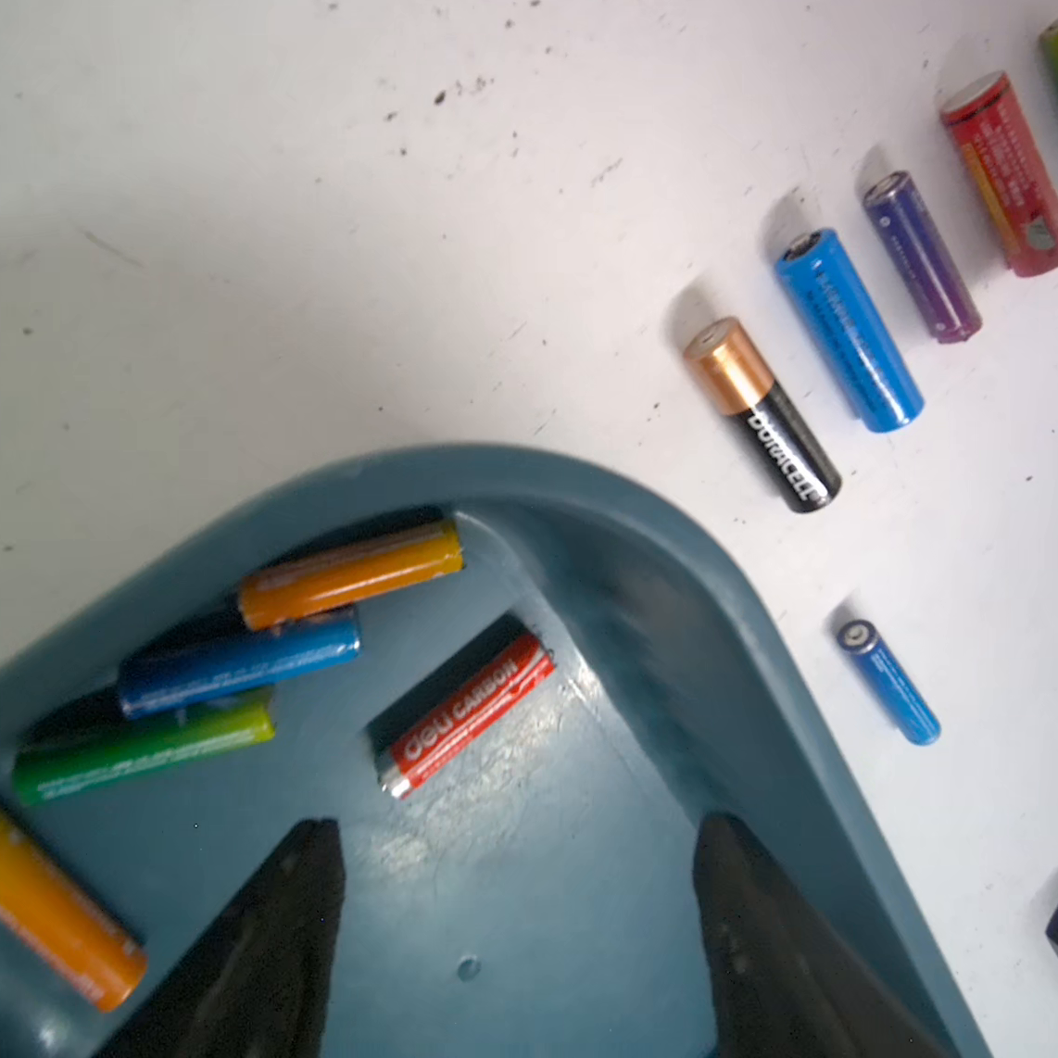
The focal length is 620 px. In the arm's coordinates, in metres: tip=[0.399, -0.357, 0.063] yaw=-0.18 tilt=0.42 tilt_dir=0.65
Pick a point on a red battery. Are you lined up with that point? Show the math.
Red battery: pixel (470, 711)
Where the gripper would land: (472, 714)
Gap right in the image ≈ 0.000 m
Gap up in the image ≈ 0.001 m
Image right, in the arm's axes = (cos(yaw), sin(yaw)) = (cos(-0.18), sin(-0.18)) = (0.984, -0.179)
Image up, in the arm's axes = (-sin(yaw), cos(yaw)) = (0.179, 0.984)
Move = gap right × image right + gap up × image up = 0.000 × (0.984, -0.179) + 0.001 × (0.179, 0.984) = (0.000, 0.001) m
Target = tip + move = (0.399, -0.357) + (0.000, 0.001) = (0.399, -0.356) m
Distance to move = √(0.000² + 0.001²) = 0.001 m
Lined up (within 0.02 m)? 0.001 < 0.02, so yes
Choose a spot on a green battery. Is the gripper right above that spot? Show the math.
Green battery: pixel (146, 749)
Where the gripper would land: (472, 714)
Gap right in the image ≈ -0.062 m
Gap up in the image ≈ 0.003 m
Image right, in the arm's axes = (cos(yaw), sin(yaw)) = (cos(-0.18), sin(-0.18)) = (0.984, -0.179)
Image up, in the arm's axes = (-sin(yaw), cos(yaw)) = (0.179, 0.984)
Move = gap right × image right + gap up × image up = -0.062 × (0.984, -0.179) + 0.003 × (0.179, 0.984) = (-0.060, 0.014) m
Target = tip + move = (0.399, -0.357) + (-0.060, 0.014) = (0.339, -0.343) m
Distance to move = √((-0.060)² + 0.014²) = 0.062 m
Lined up (within 0.02 m)? 0.062 ≥ 0.02, so no
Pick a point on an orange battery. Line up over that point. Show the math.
Orange battery: pixel (352, 573)
Where the gripper would land: (472, 714)
Gap right in the image ≈ -0.023 m
Gap up in the image ≈ 0.032 m
Image right, in the arm's axes = (cos(yaw), sin(yaw)) = (cos(-0.18), sin(-0.18)) = (0.984, -0.179)
Image up, in the arm's axes = (-sin(yaw), cos(yaw)) = (0.179, 0.984)
Move = gap right × image right + gap up × image up = -0.023 × (0.984, -0.179) + 0.032 × (0.179, 0.984) = (-0.017, 0.036) m
Target = tip + move = (0.399, -0.357) + (-0.017, 0.036) = (0.382, -0.321) m
Distance to move = √((-0.017)² + 0.036²) = 0.040 m
Lined up before moving (within 0.02 m)? 0.040 ≥ 0.02, so no
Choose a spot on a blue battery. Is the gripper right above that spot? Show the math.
Blue battery: pixel (241, 664)
Where the gripper would land: (472, 714)
Gap right in the image ≈ -0.044 m
Gap up in the image ≈ 0.017 m
Image right, in the arm's axes = (cos(yaw), sin(yaw)) = (cos(-0.18), sin(-0.18)) = (0.984, -0.179)
Image up, in the arm's axes = (-sin(yaw), cos(yaw)) = (0.179, 0.984)
Move = gap right × image right + gap up × image up = -0.044 × (0.984, -0.179) + 0.017 × (0.179, 0.984) = (-0.040, 0.025) m
Target = tip + move = (0.399, -0.357) + (-0.040, 0.025) = (0.359, -0.332) m
Distance to move = √((-0.040)² + 0.025²) = 0.047 m
Lined up (within 0.02 m)? 0.047 ≥ 0.02, so no
